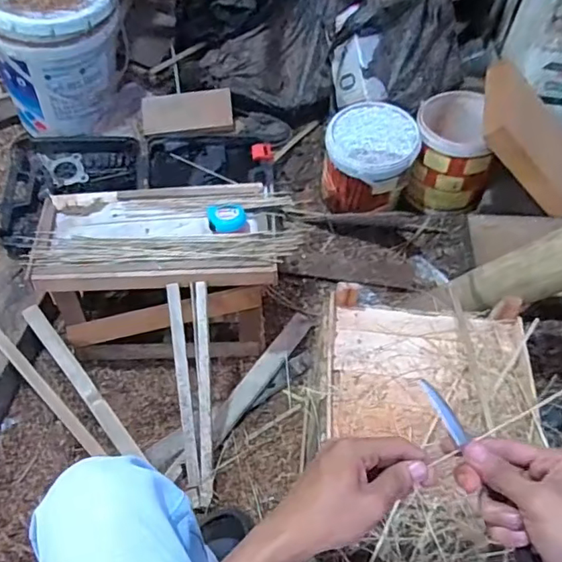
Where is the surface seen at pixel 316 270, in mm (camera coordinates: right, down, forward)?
(67, -18, 1073)

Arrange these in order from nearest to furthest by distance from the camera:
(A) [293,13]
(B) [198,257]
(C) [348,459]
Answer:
1. (C) [348,459]
2. (B) [198,257]
3. (A) [293,13]

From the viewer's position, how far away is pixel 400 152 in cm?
109.0

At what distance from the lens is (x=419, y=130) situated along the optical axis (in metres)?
1.113

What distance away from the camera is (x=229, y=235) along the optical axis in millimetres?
847

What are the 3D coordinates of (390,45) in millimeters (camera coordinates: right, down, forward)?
(237, -518, 1255)

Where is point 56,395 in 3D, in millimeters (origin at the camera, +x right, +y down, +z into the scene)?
(-391, 199, 855)

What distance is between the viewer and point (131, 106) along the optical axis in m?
1.299

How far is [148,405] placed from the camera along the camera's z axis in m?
0.901

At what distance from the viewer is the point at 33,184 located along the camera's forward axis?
107.6cm

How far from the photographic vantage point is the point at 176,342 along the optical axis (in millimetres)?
801

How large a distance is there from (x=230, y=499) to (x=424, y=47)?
1097 mm

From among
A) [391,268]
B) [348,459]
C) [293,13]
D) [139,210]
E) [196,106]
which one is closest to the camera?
[348,459]

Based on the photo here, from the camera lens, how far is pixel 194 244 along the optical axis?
2.720 feet

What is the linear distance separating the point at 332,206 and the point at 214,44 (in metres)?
0.623

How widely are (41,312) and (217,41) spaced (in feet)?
3.050

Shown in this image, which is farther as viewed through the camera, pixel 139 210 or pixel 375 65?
pixel 375 65

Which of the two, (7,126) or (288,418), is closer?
(288,418)

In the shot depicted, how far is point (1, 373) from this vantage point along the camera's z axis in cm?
83.2

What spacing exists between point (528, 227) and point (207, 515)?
80.7 cm

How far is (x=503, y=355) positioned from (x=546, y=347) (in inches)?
14.90

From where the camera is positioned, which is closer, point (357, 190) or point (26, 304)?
point (26, 304)

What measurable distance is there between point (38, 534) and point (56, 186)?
87.4 centimetres
